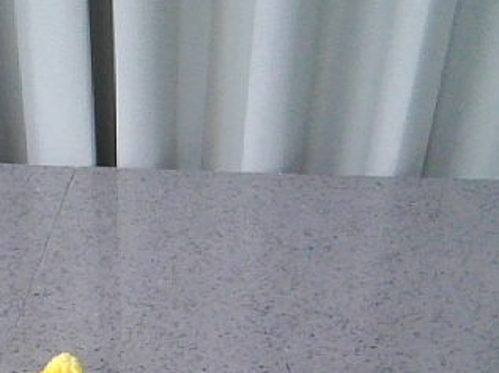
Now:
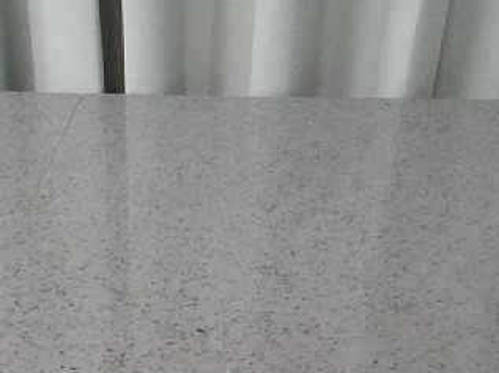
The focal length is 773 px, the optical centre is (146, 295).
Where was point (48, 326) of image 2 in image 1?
out of view
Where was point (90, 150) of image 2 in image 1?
[83, 236]
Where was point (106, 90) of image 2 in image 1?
[98, 163]
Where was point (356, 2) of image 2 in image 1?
[348, 83]
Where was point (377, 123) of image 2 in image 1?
[368, 206]
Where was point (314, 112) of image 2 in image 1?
[306, 192]
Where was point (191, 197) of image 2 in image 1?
[185, 295]
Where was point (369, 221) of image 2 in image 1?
[362, 326]
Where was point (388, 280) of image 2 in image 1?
out of view
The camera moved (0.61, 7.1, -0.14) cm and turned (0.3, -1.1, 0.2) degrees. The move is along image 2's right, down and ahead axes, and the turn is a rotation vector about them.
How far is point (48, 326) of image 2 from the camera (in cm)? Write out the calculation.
Match in image 1: out of view, so can't triangulate
Depth ≈ 41.6 cm
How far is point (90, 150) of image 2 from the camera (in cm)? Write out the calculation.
Match in image 1: (83, 236)
Lens distortion: small
Corrected for the turn = (83, 236) rotated by (-0.3, 1.1, -0.2) degrees = (98, 240)
Parallax in y = 240 − 150 = 90 px
Pixels from centre = 240 − 295 = -55 px
Depth = (focal length × move down − pixels from centre × move ahead) / parallax = (773 × 7.1 − (-55) × (-0.14)) / 90 = (5488.3 − 7.7) / 90 = 5480.6 / 90 = 60.9 cm
